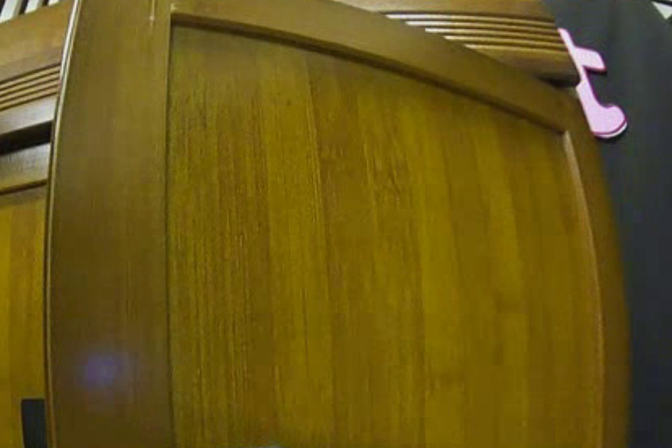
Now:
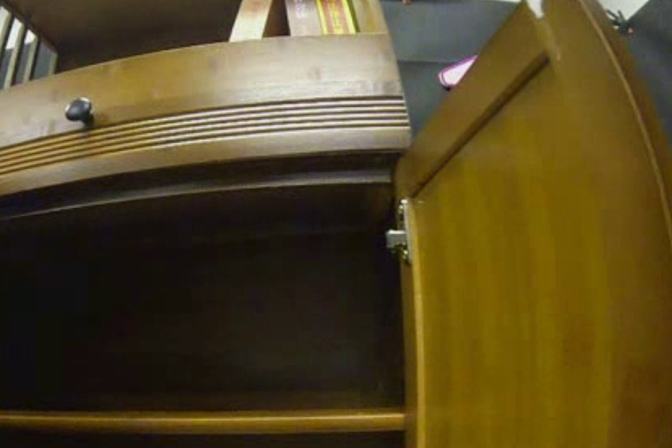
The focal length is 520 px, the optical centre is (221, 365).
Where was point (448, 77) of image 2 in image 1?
hidden
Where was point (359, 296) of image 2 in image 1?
hidden
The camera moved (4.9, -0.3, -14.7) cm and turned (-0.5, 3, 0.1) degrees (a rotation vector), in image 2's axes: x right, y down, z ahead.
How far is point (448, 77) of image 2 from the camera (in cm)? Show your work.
Match in image 1: hidden, so can't triangulate
Depth by eye: about 84.8 cm
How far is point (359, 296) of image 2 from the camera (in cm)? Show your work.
Match in image 1: hidden, so can't triangulate
Depth by eye: about 74.8 cm
